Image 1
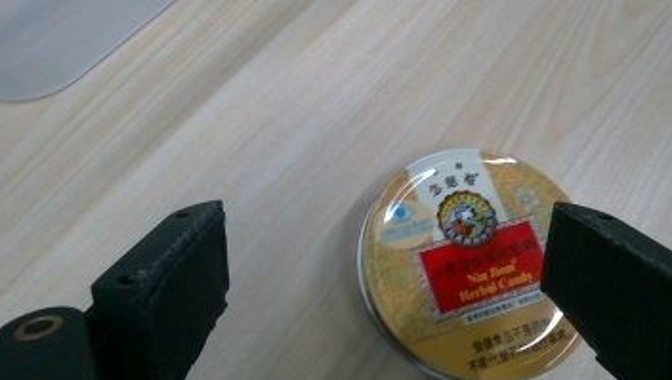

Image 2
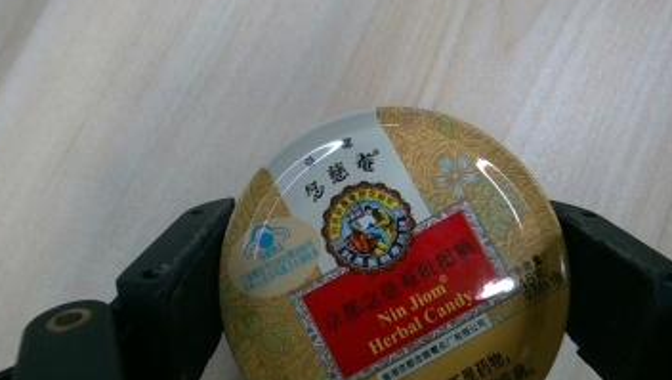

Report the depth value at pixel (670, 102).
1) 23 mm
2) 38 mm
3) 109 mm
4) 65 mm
3
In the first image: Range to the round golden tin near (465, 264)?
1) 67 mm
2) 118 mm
2
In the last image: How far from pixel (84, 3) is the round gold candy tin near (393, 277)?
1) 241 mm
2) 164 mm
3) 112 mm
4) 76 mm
3
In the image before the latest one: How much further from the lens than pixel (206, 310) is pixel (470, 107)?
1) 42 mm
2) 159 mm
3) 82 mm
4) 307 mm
3
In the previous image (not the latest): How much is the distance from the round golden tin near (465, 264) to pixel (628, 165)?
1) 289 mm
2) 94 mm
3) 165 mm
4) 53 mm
2
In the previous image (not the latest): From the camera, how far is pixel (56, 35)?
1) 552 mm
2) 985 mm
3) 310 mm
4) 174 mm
4
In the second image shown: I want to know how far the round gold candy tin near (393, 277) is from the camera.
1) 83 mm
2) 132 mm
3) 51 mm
1
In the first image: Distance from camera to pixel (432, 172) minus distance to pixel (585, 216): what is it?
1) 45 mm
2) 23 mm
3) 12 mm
1
